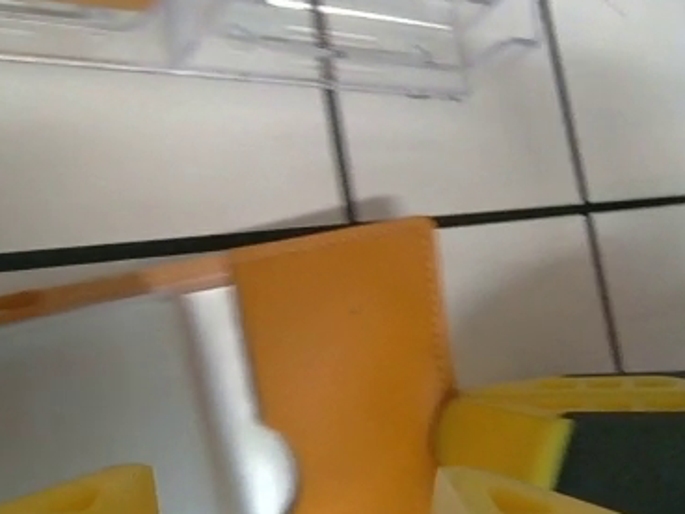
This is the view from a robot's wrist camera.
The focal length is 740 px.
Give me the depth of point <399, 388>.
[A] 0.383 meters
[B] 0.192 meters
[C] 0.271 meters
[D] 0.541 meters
B

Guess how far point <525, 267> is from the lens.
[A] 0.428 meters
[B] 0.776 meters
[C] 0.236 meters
C

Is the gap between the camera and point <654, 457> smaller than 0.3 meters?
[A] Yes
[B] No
A

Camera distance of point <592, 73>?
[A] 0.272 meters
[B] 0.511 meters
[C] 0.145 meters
A

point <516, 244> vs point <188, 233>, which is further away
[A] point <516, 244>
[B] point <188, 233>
A

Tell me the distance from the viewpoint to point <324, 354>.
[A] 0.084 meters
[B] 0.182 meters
B

